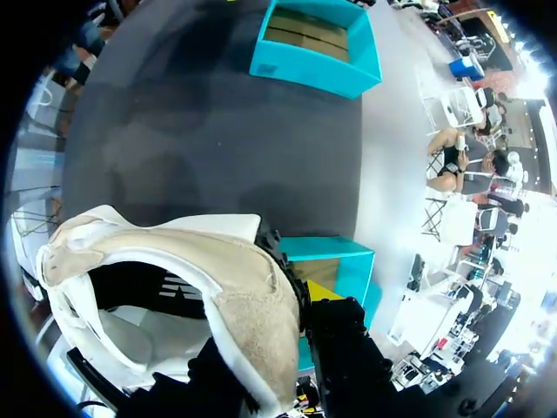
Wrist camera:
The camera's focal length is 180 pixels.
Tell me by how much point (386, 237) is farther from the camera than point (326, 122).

13.2 cm

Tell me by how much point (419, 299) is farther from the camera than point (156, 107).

52.7 cm

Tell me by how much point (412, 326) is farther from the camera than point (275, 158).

43.6 cm

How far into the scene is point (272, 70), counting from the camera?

33.5 cm

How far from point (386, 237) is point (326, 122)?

42.2 cm

